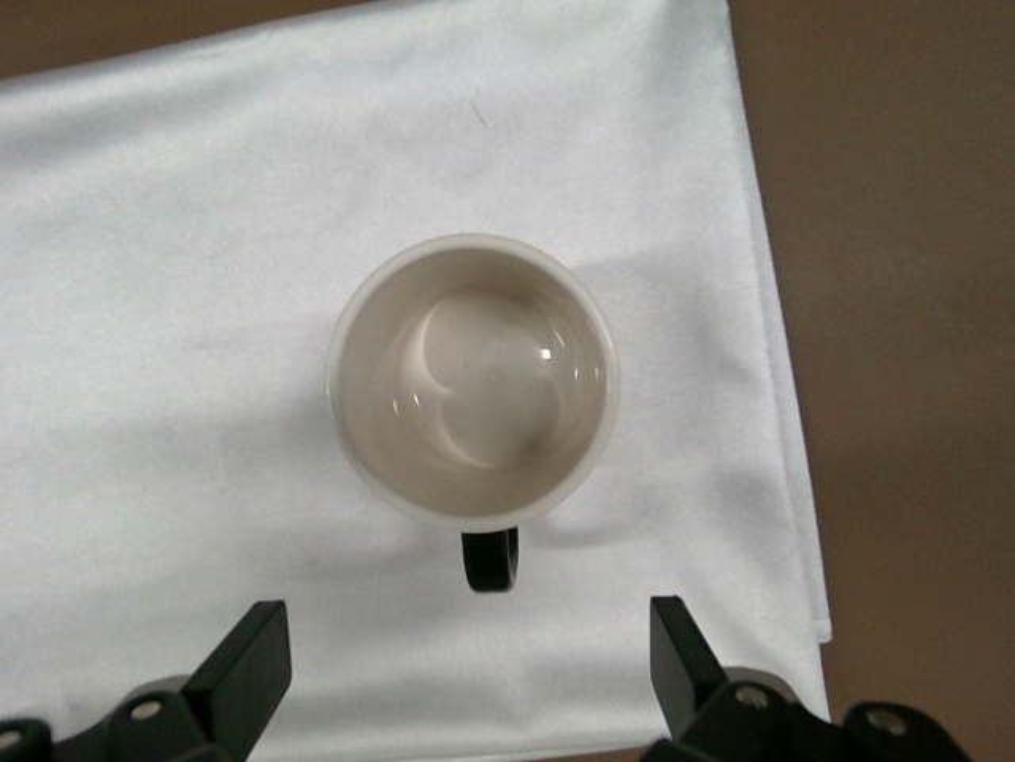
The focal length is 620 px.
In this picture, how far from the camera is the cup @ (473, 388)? 28.2 cm.
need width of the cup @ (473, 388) The cup @ (473, 388): about 9.9 cm.
